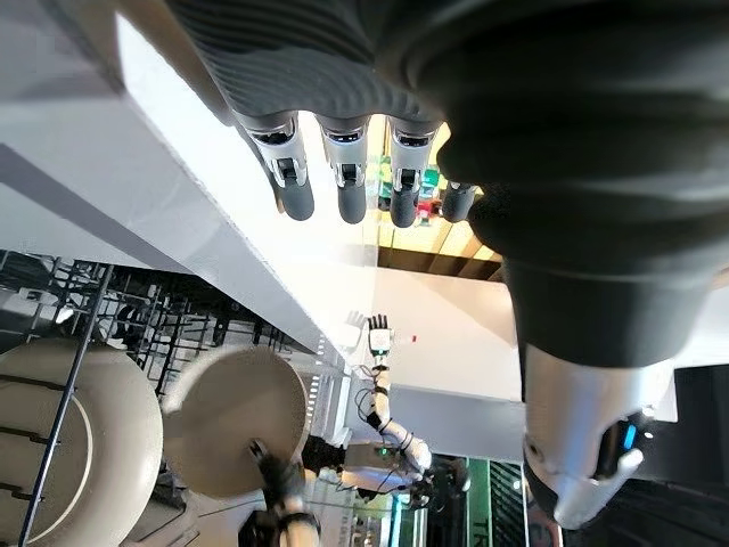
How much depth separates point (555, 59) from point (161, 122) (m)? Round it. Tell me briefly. Depth difference is 0.04m.
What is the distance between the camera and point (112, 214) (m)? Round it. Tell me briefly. Close to 0.13m.
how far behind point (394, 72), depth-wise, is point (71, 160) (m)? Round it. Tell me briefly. It's 0.03m farther away.
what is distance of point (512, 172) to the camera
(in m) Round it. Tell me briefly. 0.07m or so.
